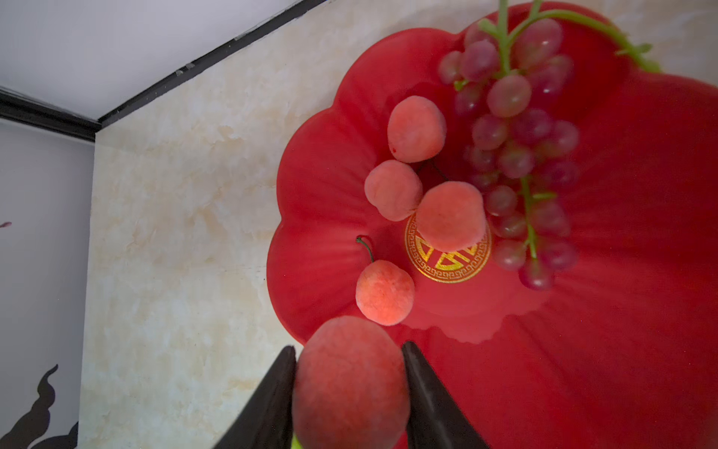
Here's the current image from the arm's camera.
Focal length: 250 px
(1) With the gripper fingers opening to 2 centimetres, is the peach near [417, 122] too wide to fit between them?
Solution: yep
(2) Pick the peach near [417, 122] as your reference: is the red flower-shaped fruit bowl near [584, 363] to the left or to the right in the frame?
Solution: right
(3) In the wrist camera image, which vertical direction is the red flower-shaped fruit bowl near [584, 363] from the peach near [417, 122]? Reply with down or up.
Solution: down
